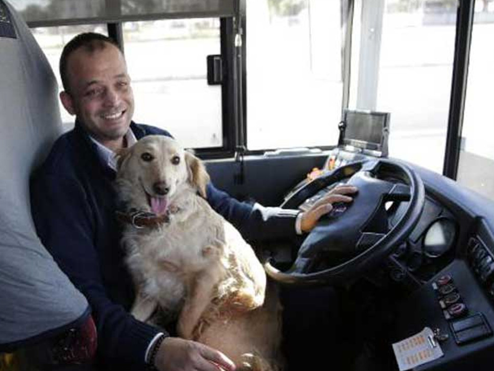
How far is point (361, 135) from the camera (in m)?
2.588
